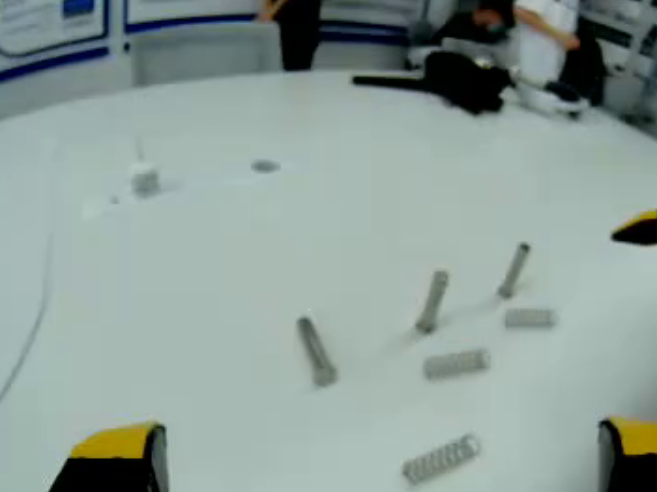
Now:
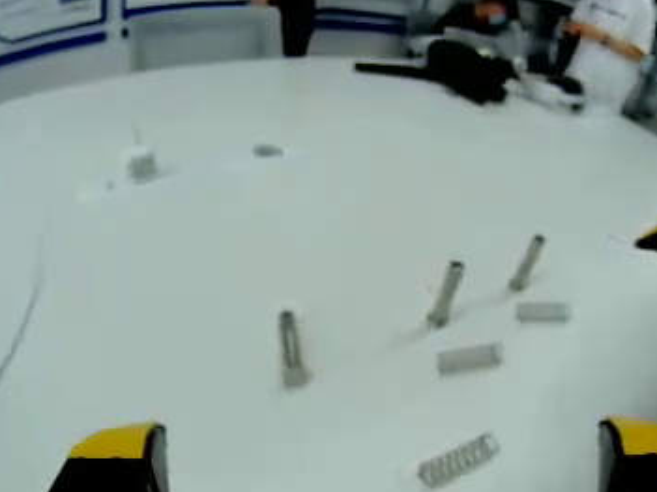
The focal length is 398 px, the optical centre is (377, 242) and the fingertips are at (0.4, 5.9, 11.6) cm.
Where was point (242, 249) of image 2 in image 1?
[241, 261]
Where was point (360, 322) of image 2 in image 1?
[352, 330]
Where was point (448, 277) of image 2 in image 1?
[434, 287]
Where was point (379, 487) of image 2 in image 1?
[374, 488]
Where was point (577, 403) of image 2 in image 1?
[563, 405]
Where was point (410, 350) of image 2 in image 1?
[400, 356]
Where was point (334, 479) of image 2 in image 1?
[325, 477]
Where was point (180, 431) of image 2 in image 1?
[183, 433]
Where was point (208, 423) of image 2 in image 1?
[212, 426]
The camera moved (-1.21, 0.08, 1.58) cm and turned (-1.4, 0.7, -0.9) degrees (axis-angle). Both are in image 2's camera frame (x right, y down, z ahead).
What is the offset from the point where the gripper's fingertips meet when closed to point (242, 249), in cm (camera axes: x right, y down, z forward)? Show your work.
Same point in image 1: (241, 261)
Lens distortion: small
With the camera's turn undone = (241, 261) rotated by (1.4, -0.7, 0.9) degrees = (235, 249)
Shift in x = 235 − 242 = -7 px, too small to triangulate
Estimated depth ≈ 34.2 cm
Right of the camera ≈ -12.1 cm
Down from the camera ≈ 0.6 cm
Offset = (right, down, depth) − fingertips = (-12.1, 0.6, 34.2) − (0.4, 5.9, 11.6) = (-12.5, -5.3, 22.6) cm
Between the fingers? no
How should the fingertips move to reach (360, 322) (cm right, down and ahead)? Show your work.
Same point in image 1: (352, 330)
Lens distortion: small
With the camera's turn undone = (352, 330) rotated by (1.4, -0.7, 0.9) degrees = (346, 319)
Shift in x = 346 − 360 = -14 px
Pixels from centre = 346 − 377 = -31 px
Depth = (focal length × move right − pixels from centre × move ahead) ÷ shift = (398 × (-1.21) − (-31) × 1.58) ÷ (-14) = (-481.58 − (-48.98)) ÷ (-14) = -432.6 ÷ (-14) = 30.9 cm
Right of the camera = (x − centre x) × depth ÷ focal length = (360 − 377) × 30.9 ÷ 398 = -1.3 cm
Down from the camera = (y − centre y) × depth ÷ focal length = (322 − 242) × 30.9 ÷ 398 = 6.2 cm
Offset = (right, down, depth) − fingertips = (-1.3, 6.2, 30.9) − (0.4, 5.9, 11.6) = (-1.7, 0.3, 19.3) cm
Between the fingers? no
